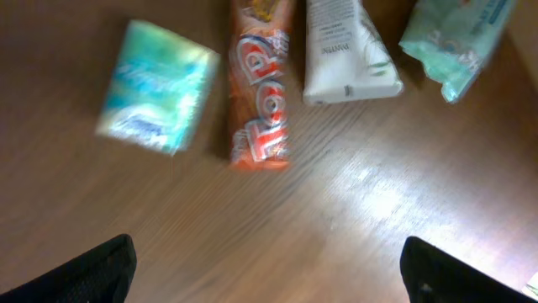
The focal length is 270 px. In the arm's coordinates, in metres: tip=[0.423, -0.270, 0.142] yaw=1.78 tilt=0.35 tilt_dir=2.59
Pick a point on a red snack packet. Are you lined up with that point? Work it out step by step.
Red snack packet: pixel (261, 16)
Where the gripper would land: (225, 159)
Offset right in the image ≈ 0.026 m
Offset up in the image ≈ 0.113 m
Image right, in the arm's axes = (cos(yaw), sin(yaw)) = (cos(1.78), sin(1.78)) = (-0.208, 0.978)
Image up, in the arm's axes = (-sin(yaw), cos(yaw)) = (-0.978, -0.208)
Move = offset right × image right + offset up × image up = 0.026 × (-0.208, 0.978) + 0.113 × (-0.978, -0.208) = (-0.116, 0.002) m
Goal = tip + move = (0.423, -0.270) + (-0.116, 0.002) = (0.307, -0.268) m
Distance to move = √((-0.116)² + 0.002²) = 0.116 m
Lined up (within 0.02 m)? 0.116 ≥ 0.02, so no
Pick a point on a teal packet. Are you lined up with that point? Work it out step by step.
Teal packet: pixel (165, 67)
Where the gripper would land: (225, 159)
Offset right in the image ≈ -0.043 m
Offset up in the image ≈ 0.072 m
Image right, in the arm's axes = (cos(yaw), sin(yaw)) = (cos(1.78), sin(1.78)) = (-0.208, 0.978)
Image up, in the arm's axes = (-sin(yaw), cos(yaw)) = (-0.978, -0.208)
Move = offset right × image right + offset up × image up = -0.043 × (-0.208, 0.978) + 0.072 × (-0.978, -0.208) = (-0.061, -0.057) m
Goal = tip + move = (0.423, -0.270) + (-0.061, -0.057) = (0.362, -0.327) m
Distance to move = √((-0.061)² + (-0.057)²) = 0.083 m
Lined up (within 0.02 m)? 0.083 ≥ 0.02, so no
